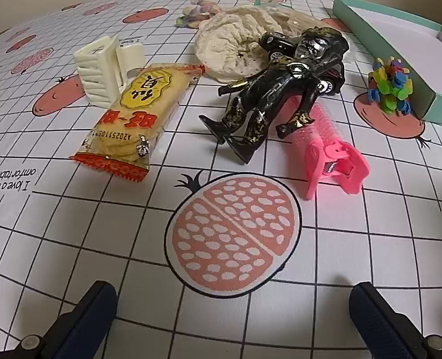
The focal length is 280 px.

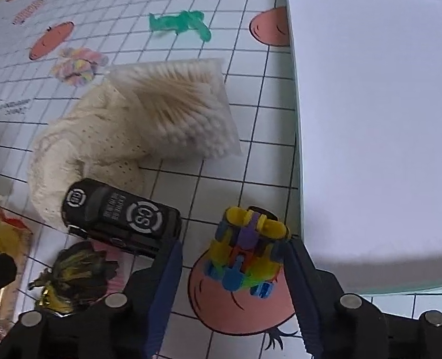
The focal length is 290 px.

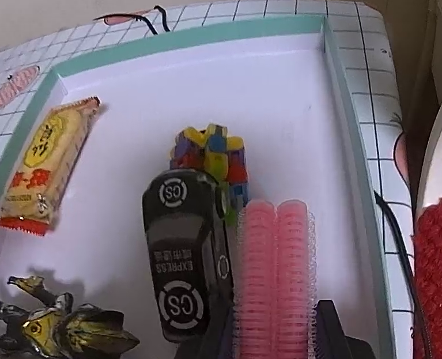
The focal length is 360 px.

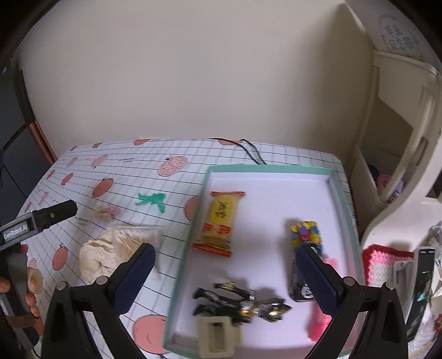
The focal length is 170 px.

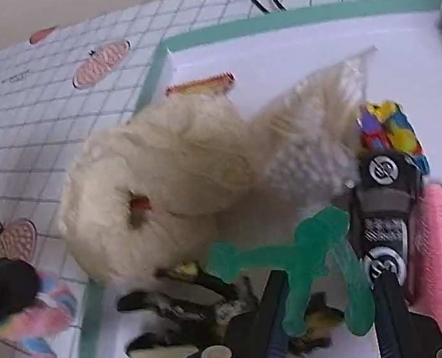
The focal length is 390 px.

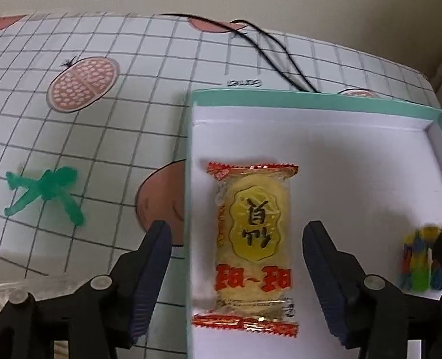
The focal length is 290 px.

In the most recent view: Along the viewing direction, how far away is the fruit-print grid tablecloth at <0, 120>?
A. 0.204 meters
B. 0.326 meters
A
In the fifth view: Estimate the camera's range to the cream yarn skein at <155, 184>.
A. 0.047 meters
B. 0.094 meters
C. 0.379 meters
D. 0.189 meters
D
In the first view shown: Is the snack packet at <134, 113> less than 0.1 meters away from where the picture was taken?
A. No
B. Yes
A
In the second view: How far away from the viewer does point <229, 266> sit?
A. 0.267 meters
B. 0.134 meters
B
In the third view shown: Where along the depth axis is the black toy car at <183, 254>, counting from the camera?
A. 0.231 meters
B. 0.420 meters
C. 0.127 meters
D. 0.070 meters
C
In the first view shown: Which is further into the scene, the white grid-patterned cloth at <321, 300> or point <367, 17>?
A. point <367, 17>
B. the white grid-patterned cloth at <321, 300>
A
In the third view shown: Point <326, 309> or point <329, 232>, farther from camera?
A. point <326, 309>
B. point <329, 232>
B
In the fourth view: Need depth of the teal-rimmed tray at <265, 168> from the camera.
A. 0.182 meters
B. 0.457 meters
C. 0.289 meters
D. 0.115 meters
C
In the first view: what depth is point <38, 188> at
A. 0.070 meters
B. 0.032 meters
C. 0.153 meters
C
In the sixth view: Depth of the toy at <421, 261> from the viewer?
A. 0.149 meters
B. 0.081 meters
A
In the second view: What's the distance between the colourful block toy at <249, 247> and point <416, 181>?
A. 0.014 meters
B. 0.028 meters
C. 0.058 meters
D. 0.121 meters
D
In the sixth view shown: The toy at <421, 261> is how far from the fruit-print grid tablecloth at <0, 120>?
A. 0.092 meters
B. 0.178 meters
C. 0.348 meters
C
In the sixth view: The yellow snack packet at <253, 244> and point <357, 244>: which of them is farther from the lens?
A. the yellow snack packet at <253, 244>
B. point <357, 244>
B
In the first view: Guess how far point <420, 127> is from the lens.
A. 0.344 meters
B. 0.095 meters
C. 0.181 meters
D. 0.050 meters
C
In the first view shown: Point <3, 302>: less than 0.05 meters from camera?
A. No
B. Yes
A
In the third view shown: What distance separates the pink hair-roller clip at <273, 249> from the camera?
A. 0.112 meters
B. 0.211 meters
A
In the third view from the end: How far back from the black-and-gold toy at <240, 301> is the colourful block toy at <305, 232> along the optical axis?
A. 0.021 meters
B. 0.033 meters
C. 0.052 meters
B
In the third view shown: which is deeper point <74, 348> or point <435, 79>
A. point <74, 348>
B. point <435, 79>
B
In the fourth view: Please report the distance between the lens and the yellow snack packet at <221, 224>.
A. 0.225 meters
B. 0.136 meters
A
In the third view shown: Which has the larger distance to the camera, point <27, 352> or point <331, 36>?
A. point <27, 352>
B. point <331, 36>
B
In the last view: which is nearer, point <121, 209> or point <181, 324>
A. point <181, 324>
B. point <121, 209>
A
